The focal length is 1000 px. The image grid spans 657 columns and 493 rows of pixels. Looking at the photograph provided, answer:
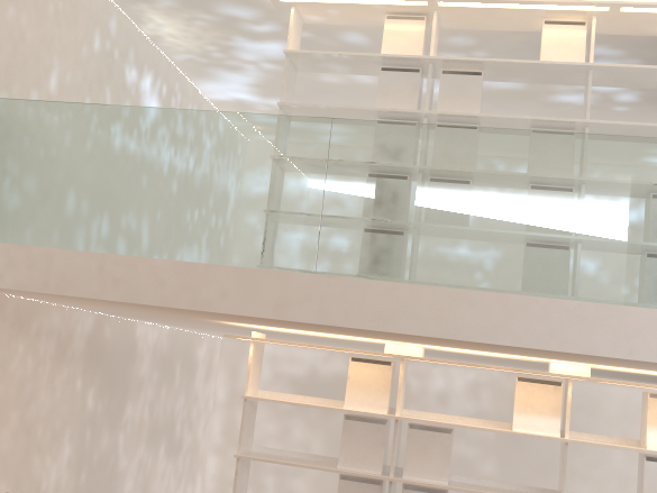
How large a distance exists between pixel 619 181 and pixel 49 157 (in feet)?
8.99

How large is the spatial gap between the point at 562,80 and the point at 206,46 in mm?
2707

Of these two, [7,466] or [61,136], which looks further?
[7,466]

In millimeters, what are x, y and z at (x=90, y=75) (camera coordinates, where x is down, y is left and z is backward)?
(-1104, 1540, -6303)

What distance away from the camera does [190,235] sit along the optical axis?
15.7ft

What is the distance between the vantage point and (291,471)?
9787mm

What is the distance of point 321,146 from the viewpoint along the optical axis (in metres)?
4.75

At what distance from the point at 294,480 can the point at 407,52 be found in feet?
17.0

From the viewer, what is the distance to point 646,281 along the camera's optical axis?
444 centimetres

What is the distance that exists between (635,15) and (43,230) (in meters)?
3.49

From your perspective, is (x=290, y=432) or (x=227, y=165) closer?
(x=227, y=165)

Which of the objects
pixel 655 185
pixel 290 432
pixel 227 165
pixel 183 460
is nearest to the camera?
pixel 655 185

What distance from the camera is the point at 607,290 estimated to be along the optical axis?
14.6ft

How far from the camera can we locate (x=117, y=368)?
729 cm

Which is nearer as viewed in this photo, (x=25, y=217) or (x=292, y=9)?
(x=25, y=217)

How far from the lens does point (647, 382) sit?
7361 mm

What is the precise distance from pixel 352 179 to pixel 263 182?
16.8 inches

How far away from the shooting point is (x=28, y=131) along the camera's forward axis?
500 cm

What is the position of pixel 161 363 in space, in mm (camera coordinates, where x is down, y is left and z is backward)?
(971, 1393, -8273)

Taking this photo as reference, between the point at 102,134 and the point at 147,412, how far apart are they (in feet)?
12.0

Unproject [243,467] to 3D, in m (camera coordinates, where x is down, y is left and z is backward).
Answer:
(1.28, 0.50, -5.84)

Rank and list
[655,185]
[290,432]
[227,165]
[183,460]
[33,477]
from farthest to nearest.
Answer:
[290,432]
[183,460]
[33,477]
[227,165]
[655,185]

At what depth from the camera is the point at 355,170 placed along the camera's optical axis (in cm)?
471
